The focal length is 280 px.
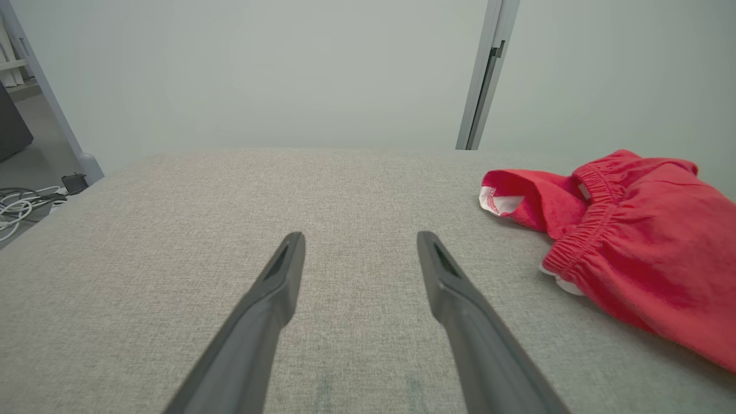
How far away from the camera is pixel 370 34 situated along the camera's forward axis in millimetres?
575

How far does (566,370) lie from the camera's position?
0.163 meters

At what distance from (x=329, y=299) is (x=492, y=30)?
2.183 ft

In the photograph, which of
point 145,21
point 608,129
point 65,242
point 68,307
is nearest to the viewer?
point 68,307

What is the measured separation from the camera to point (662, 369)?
163 mm

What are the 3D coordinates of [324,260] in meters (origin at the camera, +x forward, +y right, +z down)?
(0.223, -0.033, 0.032)

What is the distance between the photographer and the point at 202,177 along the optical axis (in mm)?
337

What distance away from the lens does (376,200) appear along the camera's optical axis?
292mm

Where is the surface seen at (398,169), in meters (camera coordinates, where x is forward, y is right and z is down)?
(0.359, 0.041, -0.064)

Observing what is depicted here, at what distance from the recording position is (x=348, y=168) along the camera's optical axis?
0.360 m

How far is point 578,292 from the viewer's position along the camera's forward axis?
0.201 meters

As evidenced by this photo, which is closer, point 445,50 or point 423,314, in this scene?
point 423,314

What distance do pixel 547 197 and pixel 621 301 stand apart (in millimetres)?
96

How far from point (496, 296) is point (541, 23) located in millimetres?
666

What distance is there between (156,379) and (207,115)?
659 mm

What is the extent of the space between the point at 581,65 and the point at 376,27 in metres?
0.476

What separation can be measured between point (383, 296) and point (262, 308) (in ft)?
0.445

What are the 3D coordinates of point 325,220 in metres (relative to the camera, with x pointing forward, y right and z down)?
(0.263, -0.038, 0.000)

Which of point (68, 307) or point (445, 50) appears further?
point (445, 50)

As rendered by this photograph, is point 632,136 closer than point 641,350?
No

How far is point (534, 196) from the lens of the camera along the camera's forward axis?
24.9cm

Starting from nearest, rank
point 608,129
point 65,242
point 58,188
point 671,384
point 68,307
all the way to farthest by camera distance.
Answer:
point 671,384
point 68,307
point 65,242
point 608,129
point 58,188

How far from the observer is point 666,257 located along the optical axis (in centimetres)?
17.3
